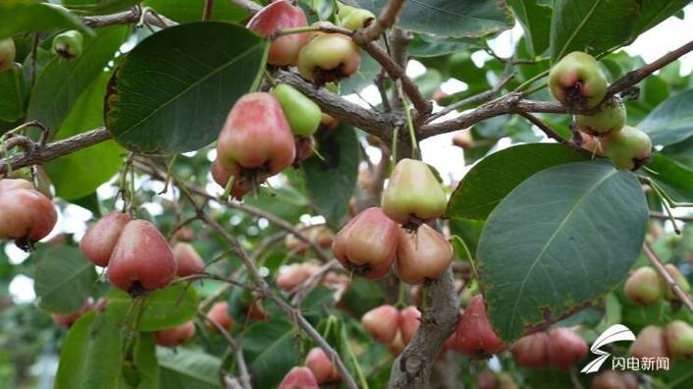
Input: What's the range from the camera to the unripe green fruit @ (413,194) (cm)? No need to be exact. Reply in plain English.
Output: About 70 cm from the camera.
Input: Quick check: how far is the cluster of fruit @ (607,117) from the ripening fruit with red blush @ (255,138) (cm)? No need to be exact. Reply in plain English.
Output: I'd say 26 cm.
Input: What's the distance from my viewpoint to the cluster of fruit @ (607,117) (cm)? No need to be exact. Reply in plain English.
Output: Looks like 76 cm.
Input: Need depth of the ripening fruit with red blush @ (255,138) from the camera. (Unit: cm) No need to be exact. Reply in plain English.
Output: I'd say 64 cm.
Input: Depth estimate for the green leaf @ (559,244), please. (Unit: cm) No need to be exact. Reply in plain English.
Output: 74 cm or so.
